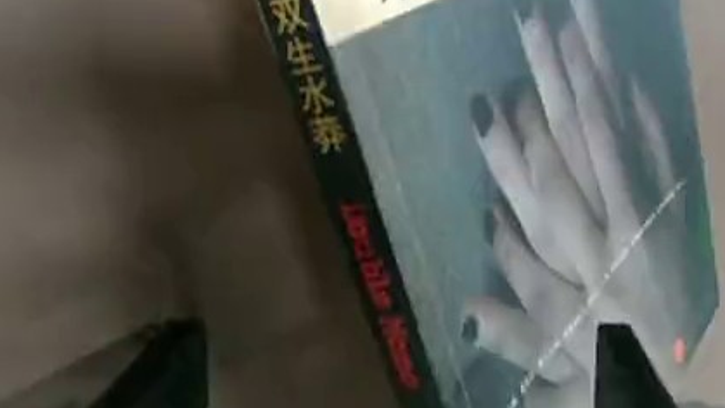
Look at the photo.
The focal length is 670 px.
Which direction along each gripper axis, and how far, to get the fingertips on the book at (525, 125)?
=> right: 29mm, up: 47mm and forward: 15mm
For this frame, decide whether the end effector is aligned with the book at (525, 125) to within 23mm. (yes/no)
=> no
